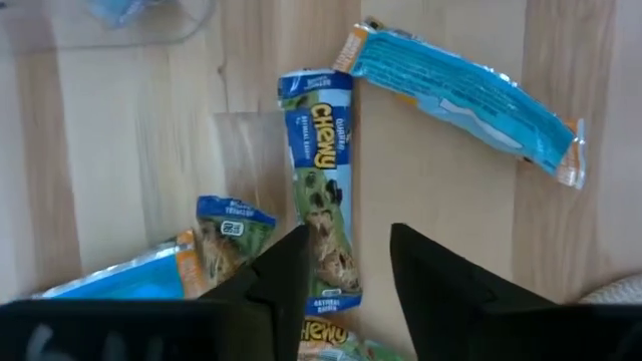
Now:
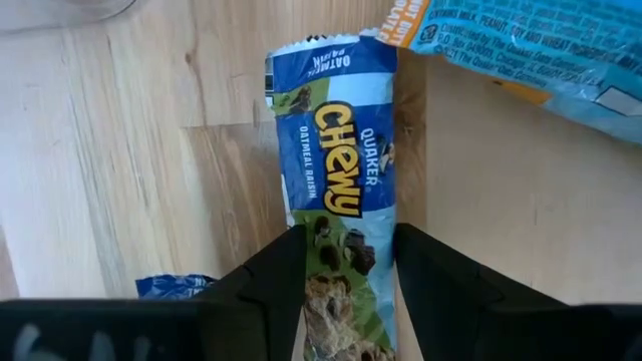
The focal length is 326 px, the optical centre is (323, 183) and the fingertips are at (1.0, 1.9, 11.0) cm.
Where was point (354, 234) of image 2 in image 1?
[331, 183]
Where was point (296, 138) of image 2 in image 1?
[298, 123]
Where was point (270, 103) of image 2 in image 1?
[280, 104]
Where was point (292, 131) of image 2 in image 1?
[295, 119]
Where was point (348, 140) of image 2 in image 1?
[329, 124]
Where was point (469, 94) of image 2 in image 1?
[383, 100]
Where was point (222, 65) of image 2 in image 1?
[240, 76]
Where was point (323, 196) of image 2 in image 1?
[314, 157]
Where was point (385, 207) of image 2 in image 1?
[348, 163]
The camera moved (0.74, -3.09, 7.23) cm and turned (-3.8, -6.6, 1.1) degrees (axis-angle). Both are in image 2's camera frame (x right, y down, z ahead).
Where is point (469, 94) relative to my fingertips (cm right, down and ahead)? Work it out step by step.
In image 1: (383, 100)
Lens distortion: small
Without the rotation = (383, 100) rotated by (3.8, 6.6, -1.1) degrees = (423, 72)
Parallax in x = 423 − 469 = -46 px
Pixels from centre = 423 − 323 = 100 px
Depth = (focal length × move right − pixels from centre × move ahead) / parallax = (326 × 0.74 − 100 × 7.23) / (-46) = (241.24 − 723) / (-46) = -481.76 / (-46) = 10.5 cm
Right of the camera = (x − centre x) × depth / focal length = (469 − 323) × 10.5 / 326 = 4.7 cm
Down from the camera = (y − centre y) × depth / focal length = (94 − 183) × 10.5 / 326 = -2.9 cm
Offset = (right, down, depth) − fingertips = (4.7, -2.9, 10.5) − (1.0, 1.9, 11.0) = (3.7, -4.8, -0.5) cm
Between the fingers? no
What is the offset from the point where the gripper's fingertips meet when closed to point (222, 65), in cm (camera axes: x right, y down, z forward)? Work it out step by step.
In image 1: (240, 76)
Lens distortion: small
Without the rotation = (240, 76) rotated by (3.8, 6.6, -1.1) degrees = (275, 56)
Parallax in x = 275 − 222 = 53 px
Pixels from centre = 275 − 323 = -48 px
Depth = (focal length × move right − pixels from centre × move ahead) / parallax = (326 × 0.74 − (-48) × 7.23) / 53 = (241.24 − (-347.04)) / 53 = 588.28 / 53 = 11.1 cm
Right of the camera = (x − centre x) × depth / focal length = (222 − 323) × 11.1 / 326 = -3.4 cm
Down from the camera = (y − centre y) × depth / focal length = (65 − 183) × 11.1 / 326 = -4.0 cm
Offset = (right, down, depth) − fingertips = (-3.4, -4.0, 11.1) − (1.0, 1.9, 11.0) = (-4.4, -5.9, 0.1) cm
Between the fingers? no
